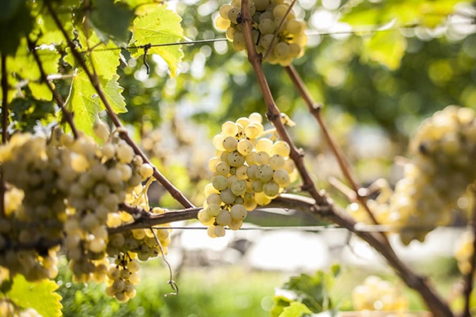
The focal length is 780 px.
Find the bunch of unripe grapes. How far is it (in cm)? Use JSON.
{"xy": [97, 197], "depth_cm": 79.2}
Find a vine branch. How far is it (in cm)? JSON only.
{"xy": [53, 90], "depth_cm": 88.8}
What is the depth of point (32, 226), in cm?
78.9
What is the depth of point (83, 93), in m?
0.984
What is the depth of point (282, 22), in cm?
99.1
